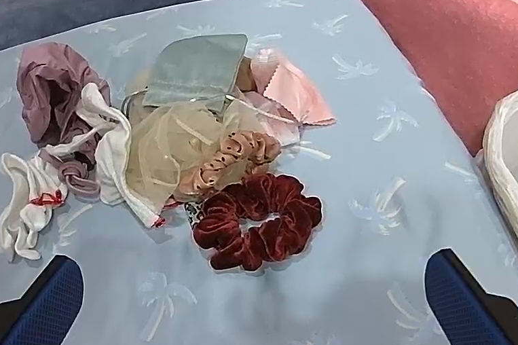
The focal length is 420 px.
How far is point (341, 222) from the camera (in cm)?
28.9
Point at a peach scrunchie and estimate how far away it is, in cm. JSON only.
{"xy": [228, 157], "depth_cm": 26.8}
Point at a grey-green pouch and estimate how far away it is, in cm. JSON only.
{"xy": [201, 75], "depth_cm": 34.6}
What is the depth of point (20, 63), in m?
0.293
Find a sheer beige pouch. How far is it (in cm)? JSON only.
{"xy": [164, 149], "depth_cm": 27.9}
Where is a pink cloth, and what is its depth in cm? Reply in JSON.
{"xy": [296, 98], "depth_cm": 35.3}
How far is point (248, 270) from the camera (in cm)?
27.0
